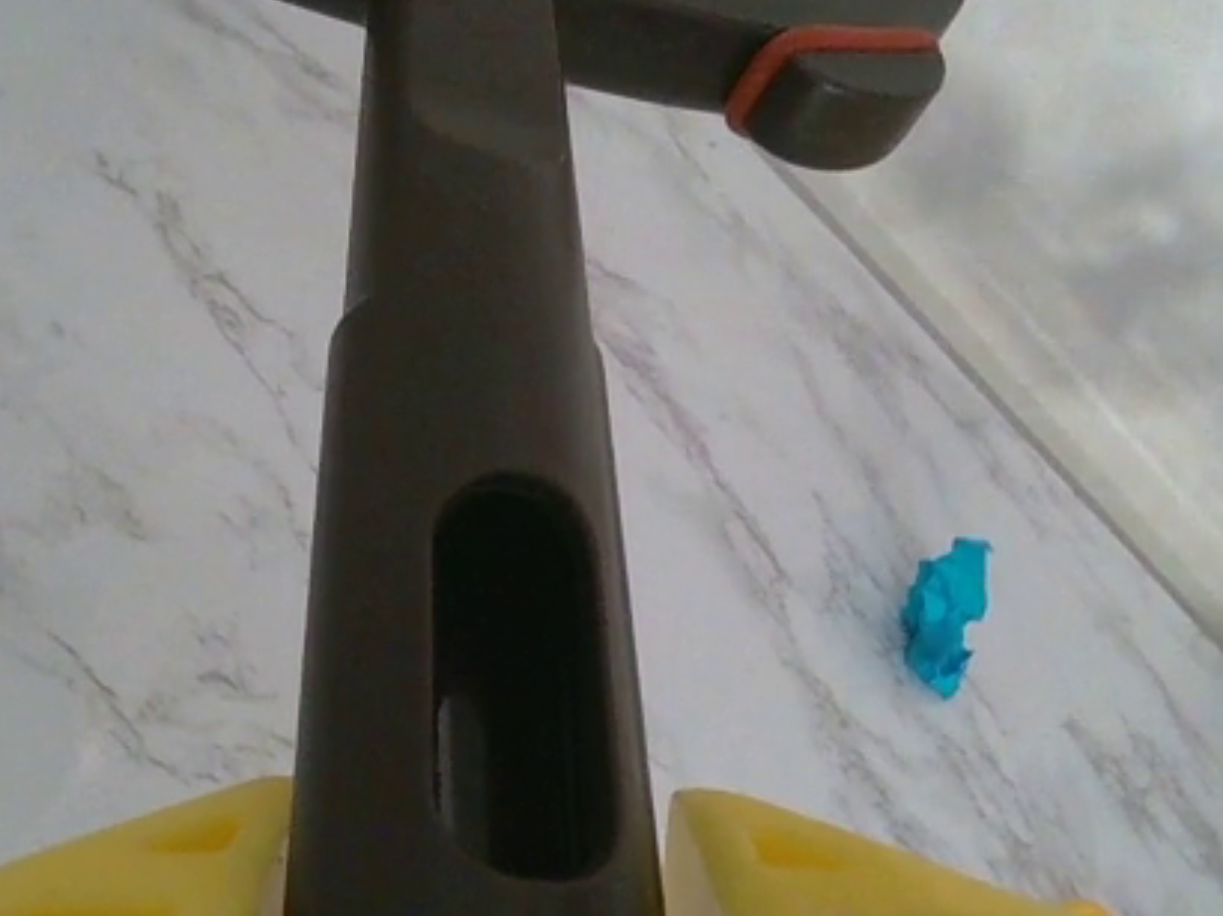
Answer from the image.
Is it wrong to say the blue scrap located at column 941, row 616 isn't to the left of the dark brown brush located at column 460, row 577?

No

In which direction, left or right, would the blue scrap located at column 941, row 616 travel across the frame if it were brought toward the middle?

Left

